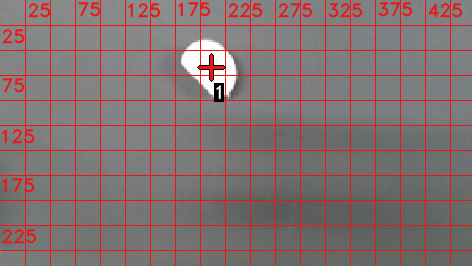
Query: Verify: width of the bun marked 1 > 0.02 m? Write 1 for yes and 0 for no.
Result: 1
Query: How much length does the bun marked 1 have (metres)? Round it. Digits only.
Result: 0.07
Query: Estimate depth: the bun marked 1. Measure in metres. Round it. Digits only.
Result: 0.42
